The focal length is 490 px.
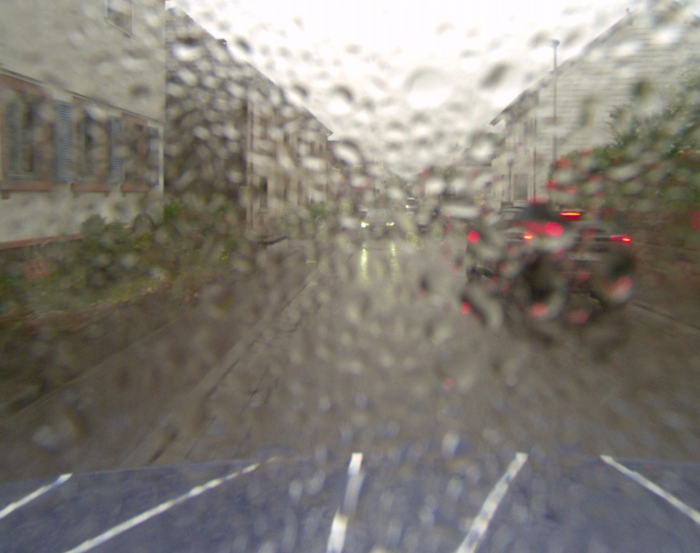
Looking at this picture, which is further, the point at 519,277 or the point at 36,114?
the point at 36,114

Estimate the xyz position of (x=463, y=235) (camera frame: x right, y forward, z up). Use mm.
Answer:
(6163, 26277, 2268)

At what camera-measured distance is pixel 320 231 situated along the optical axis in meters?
20.5

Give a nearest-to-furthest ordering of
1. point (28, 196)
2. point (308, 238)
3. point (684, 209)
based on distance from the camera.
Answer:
point (28, 196) < point (684, 209) < point (308, 238)

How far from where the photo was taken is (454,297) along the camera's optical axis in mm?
8705

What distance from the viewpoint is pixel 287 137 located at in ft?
79.0

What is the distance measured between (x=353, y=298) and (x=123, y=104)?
6395 mm

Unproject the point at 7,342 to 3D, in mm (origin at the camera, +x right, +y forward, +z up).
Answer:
(-3165, 4679, -580)

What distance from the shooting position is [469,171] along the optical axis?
4802 centimetres

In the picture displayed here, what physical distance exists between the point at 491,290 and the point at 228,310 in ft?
15.8

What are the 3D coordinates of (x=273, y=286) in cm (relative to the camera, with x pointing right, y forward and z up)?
(-156, 1008, -18)

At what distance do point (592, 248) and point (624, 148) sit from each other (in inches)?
444

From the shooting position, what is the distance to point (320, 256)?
1574 cm

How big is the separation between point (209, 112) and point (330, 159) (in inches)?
819

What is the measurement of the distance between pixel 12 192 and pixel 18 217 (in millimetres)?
432

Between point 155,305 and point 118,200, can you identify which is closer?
point 155,305

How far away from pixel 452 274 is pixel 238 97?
11.1 metres

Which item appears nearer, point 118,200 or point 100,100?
point 100,100

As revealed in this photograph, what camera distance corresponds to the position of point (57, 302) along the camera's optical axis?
5.99 m

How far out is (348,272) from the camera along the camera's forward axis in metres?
12.6

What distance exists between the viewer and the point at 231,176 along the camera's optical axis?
59.4ft

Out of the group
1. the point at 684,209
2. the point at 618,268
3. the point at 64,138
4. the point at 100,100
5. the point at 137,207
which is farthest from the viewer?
the point at 137,207

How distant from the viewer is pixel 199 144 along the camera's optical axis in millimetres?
18102
